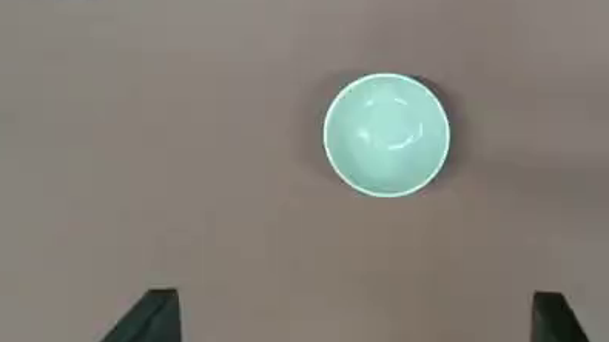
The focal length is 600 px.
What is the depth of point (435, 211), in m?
0.636
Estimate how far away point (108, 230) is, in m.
0.661
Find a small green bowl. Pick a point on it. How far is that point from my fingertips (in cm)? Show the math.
Where the fingertips would meet: pixel (359, 301), depth ≈ 15.6 cm
Small green bowl: pixel (386, 128), depth ≈ 61.9 cm
Ahead = object depth - fingertip depth = 61.9 - 15.6 = 46.3 cm
Right of the fingertips ≈ 0.3 cm
Down from the fingertips ≈ -2.8 cm
Distance = √(ahead² + right² + down²) = √(46.3² + 0.3² + (-2.8)²) = 46.4 cm
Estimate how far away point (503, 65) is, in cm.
60.8
